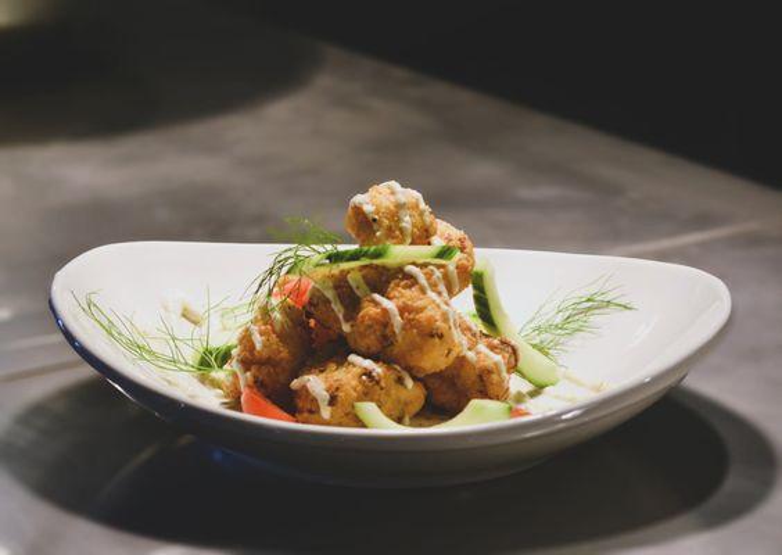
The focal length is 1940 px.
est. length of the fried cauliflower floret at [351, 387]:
5 cm
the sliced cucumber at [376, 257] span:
6 cm
